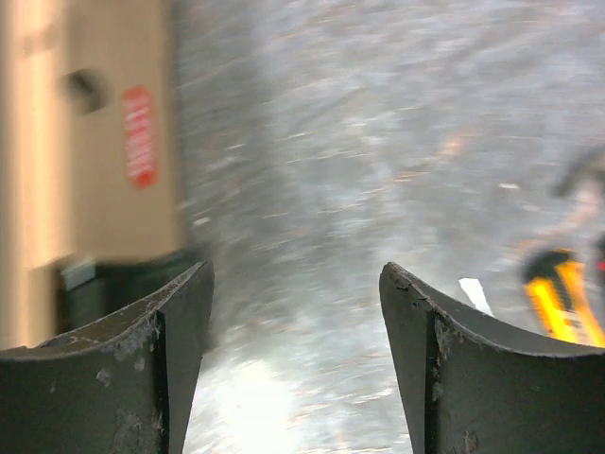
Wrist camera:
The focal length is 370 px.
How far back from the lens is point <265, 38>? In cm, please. Around 35.3 cm
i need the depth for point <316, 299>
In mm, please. Around 316 mm
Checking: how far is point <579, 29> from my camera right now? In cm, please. Around 30.7 cm
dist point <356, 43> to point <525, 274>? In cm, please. Around 24.6 cm
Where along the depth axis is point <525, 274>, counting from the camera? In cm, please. Around 29.1 cm
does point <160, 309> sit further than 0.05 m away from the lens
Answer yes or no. Yes
